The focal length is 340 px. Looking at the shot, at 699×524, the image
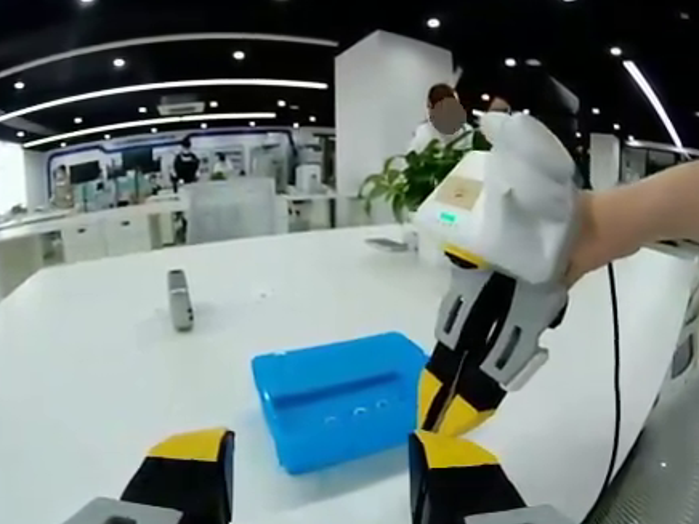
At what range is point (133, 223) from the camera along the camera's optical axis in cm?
213.6

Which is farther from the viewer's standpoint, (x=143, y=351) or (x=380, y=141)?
(x=380, y=141)

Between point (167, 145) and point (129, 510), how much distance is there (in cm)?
542.7

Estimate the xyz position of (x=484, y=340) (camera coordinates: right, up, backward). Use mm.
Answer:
(90, -51, -208)

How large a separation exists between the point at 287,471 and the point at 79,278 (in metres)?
0.846

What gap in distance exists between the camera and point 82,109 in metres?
3.645

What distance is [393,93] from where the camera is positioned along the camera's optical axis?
285.3 cm

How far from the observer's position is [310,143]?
4727mm

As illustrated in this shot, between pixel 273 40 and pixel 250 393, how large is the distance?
4.051 meters

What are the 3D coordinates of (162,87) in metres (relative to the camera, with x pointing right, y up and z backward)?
(-2.564, 2.480, -3.758)

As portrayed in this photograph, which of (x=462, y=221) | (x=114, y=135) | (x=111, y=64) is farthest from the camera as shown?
(x=114, y=135)

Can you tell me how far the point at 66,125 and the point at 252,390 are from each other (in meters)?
6.159

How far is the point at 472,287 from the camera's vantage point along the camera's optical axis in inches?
8.16

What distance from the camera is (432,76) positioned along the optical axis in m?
2.955

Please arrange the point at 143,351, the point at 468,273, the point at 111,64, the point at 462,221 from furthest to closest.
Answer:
the point at 111,64 > the point at 143,351 > the point at 468,273 > the point at 462,221

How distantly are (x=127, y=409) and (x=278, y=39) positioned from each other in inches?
154.21

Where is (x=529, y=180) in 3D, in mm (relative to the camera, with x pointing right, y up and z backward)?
(75, 34, -124)

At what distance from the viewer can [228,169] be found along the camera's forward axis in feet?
15.302

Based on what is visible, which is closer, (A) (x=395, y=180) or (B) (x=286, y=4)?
(A) (x=395, y=180)

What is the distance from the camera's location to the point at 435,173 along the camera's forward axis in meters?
0.703

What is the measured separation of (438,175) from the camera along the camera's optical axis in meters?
0.697

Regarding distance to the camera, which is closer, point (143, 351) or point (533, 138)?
point (533, 138)

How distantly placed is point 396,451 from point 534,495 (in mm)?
131
